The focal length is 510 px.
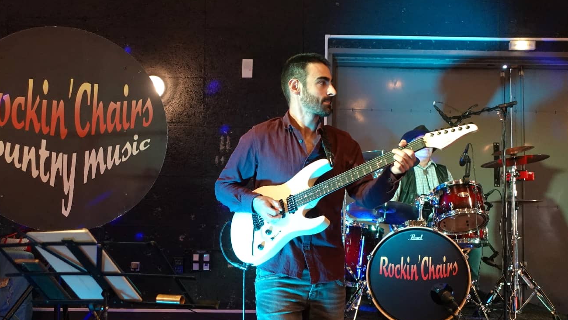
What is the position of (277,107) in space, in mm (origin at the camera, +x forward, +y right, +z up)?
(5689, -73, 585)

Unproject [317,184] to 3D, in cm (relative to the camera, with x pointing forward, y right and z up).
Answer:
(281, 18, -13)

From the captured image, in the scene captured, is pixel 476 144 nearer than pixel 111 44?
No

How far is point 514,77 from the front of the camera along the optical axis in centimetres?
634

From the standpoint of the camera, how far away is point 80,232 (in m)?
2.55

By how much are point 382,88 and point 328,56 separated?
96 cm

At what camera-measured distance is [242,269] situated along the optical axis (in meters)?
5.55

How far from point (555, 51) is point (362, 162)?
13.4 feet

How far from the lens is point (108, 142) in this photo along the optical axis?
4839mm

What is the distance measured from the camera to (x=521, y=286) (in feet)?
20.0

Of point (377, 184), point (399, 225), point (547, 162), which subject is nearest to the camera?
point (377, 184)

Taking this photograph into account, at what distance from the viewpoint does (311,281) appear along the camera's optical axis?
2.55 meters

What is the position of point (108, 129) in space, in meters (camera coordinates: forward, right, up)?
(4.84, -1.67, 0.29)

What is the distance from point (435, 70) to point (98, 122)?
13.2 feet

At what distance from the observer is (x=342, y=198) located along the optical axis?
114 inches

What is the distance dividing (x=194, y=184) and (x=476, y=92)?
364 cm

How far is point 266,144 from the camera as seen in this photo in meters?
2.87

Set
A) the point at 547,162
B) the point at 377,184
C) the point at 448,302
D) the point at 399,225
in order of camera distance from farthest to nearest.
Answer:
the point at 547,162
the point at 399,225
the point at 448,302
the point at 377,184

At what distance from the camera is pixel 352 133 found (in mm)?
6333

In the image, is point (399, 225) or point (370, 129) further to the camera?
point (370, 129)

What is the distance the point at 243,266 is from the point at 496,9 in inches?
160

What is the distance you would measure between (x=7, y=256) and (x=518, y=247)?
558 centimetres

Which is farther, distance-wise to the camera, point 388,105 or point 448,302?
point 388,105
